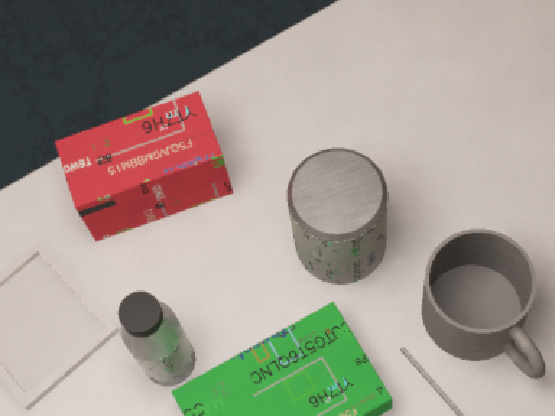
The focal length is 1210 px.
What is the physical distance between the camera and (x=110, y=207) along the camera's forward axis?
3.137 feet

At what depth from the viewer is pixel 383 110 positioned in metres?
1.033

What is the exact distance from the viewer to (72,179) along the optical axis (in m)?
0.943

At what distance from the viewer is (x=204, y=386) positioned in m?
0.921

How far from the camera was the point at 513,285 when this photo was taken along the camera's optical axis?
3.146ft

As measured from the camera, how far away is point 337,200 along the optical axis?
88.7 centimetres

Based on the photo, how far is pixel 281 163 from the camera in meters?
1.021

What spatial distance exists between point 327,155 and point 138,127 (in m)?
0.159

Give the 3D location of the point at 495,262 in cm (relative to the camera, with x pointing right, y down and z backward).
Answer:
(16.9, 4.2, -95.2)

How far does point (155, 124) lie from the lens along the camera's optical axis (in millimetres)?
955

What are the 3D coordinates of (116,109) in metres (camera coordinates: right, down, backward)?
(-0.264, -0.163, -1.975)
